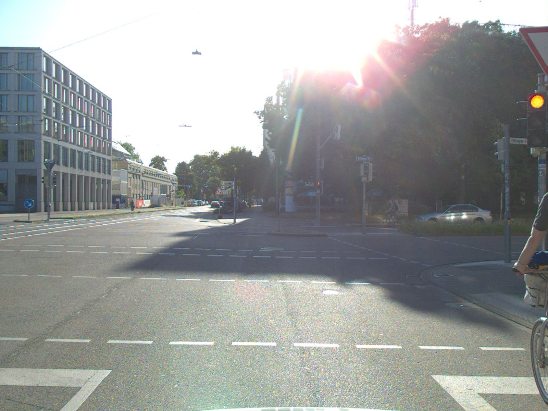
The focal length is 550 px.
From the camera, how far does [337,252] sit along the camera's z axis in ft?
58.4

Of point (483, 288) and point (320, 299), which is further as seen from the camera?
point (483, 288)

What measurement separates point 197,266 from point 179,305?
515cm

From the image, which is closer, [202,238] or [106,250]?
[106,250]

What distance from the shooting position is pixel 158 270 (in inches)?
499

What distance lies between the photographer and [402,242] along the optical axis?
21.1 meters

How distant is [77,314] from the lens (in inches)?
300

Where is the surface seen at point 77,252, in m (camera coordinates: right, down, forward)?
(-5.79, 1.33, 16.30)

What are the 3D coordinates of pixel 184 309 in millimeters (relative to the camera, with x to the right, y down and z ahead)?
(-1318, 1455, 8169)

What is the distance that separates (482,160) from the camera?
4303 centimetres

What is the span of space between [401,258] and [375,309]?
7894 millimetres

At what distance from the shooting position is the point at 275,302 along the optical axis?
880 centimetres

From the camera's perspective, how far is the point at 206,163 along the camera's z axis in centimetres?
7861

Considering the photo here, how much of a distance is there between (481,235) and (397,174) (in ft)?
74.8

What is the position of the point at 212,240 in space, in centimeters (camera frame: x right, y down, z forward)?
(-241, 131, 2182)

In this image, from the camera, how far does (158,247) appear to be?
1828cm

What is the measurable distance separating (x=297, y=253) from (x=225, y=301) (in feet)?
28.9

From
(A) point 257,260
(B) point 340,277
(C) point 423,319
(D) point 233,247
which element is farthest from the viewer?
(D) point 233,247

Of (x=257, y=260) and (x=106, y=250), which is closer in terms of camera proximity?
(x=257, y=260)

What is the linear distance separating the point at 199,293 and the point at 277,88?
43564 mm

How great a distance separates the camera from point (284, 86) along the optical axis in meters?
51.0

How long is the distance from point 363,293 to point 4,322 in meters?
5.87

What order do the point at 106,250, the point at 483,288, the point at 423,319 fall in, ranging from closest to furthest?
1. the point at 423,319
2. the point at 483,288
3. the point at 106,250
